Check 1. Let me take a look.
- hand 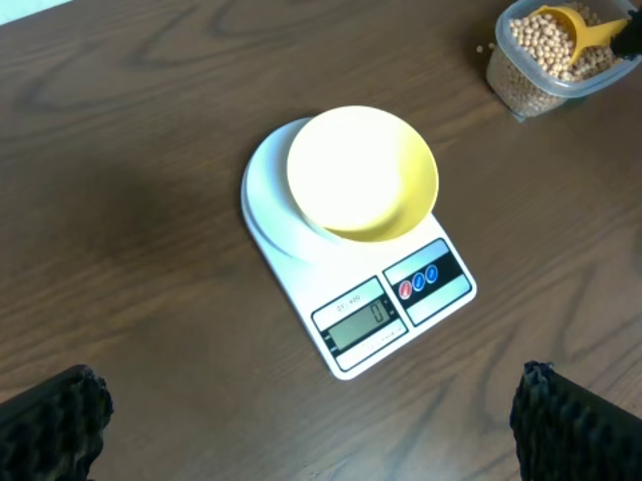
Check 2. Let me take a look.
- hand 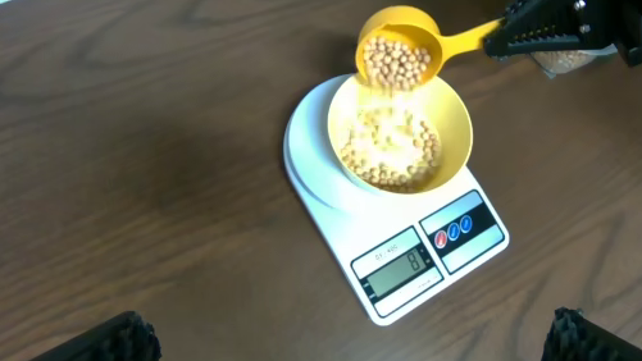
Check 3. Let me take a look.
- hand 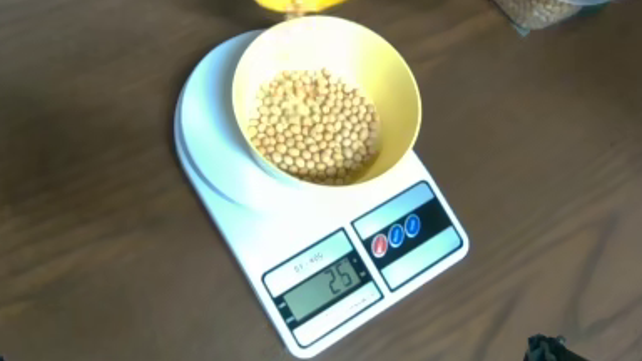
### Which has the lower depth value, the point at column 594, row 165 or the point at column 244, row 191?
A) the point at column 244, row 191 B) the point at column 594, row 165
A

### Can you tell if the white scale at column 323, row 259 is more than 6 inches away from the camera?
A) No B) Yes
B

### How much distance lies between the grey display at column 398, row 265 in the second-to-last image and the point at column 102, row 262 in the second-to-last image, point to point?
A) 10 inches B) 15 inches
A

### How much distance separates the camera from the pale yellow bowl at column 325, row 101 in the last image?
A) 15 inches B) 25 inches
A

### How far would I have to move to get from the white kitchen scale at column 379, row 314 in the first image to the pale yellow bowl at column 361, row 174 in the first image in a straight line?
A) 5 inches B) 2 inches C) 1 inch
A

